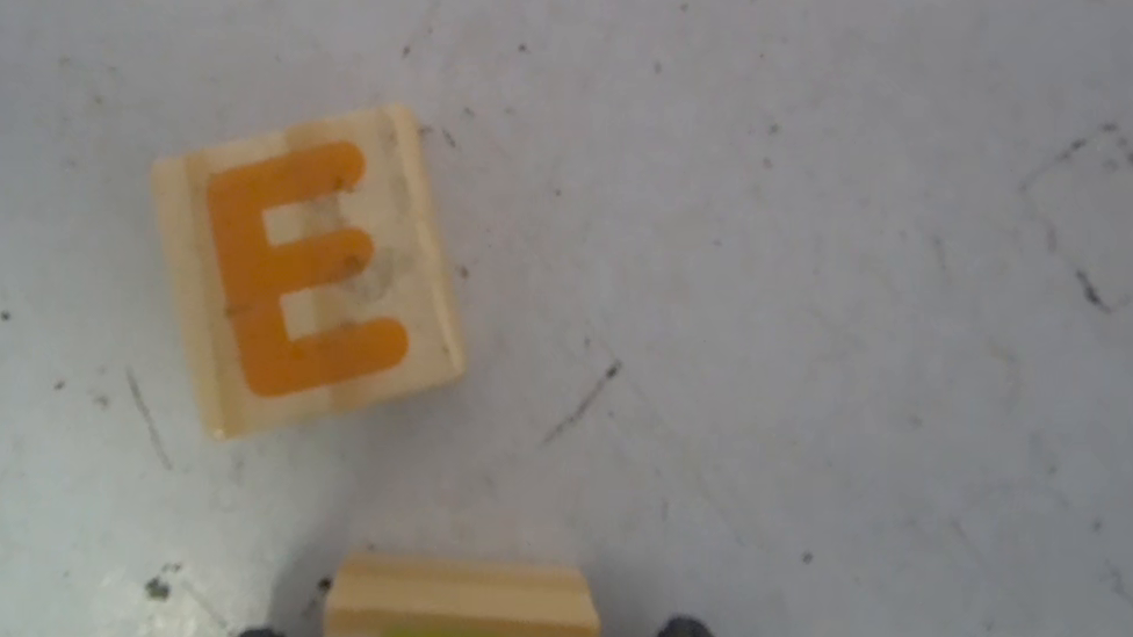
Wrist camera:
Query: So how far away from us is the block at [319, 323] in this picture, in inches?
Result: 3.4 inches.
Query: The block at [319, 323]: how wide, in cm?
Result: 2.9 centimetres.
